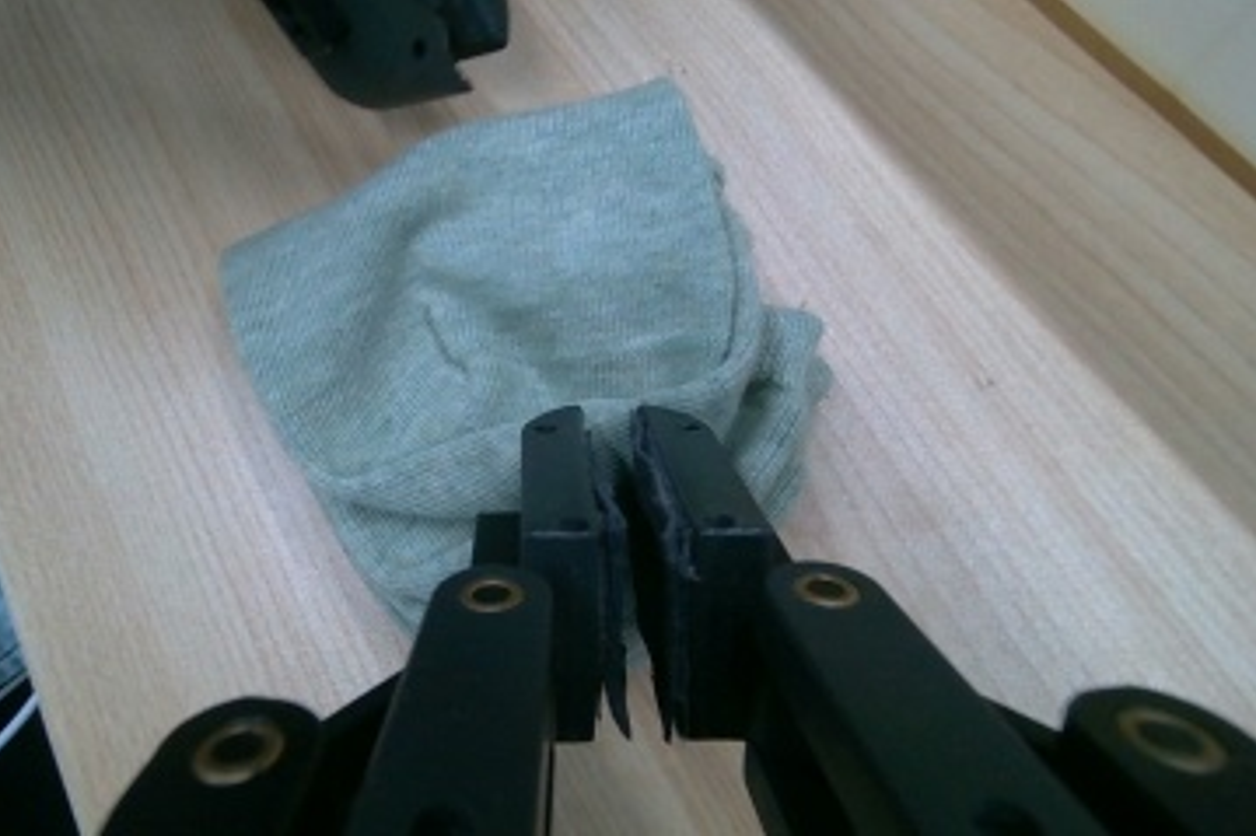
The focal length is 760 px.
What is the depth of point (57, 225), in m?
0.152
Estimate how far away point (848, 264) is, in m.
0.132
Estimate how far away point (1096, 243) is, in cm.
12.9
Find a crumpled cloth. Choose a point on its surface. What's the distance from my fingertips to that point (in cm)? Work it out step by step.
Where the fingertips would meet: at (604, 474), depth: about 11.2 cm
Crumpled cloth: at (505, 348), depth: about 10.6 cm
Forward = object depth - fingertip depth = 10.6 - 11.2 = -0.6 cm
Right of the fingertips: about -1.4 cm
Down from the fingertips: about -1.8 cm
Distance = sqrt(forward^2 + right^2 + down^2) = sqrt((-0.6)^2 + (-1.4)^2 + (-1.8)^2) = 2.4 cm
